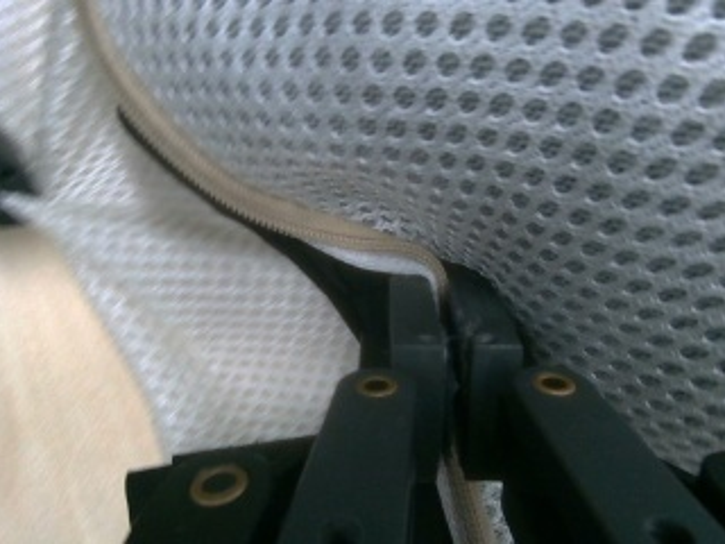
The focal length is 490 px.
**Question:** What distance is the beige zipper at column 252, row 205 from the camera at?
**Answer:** The beige zipper at column 252, row 205 sits 4 inches from the camera.

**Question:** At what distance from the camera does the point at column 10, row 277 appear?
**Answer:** The distance between the camera and the point at column 10, row 277 comes out to 5 inches.

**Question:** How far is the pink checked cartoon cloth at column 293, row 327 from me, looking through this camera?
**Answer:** I don't see any pink checked cartoon cloth in this image.

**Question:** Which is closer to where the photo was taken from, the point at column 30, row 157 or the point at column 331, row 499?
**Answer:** Between the point at column 30, row 157 and the point at column 331, row 499, the one more in the foreground is the point at column 331, row 499.

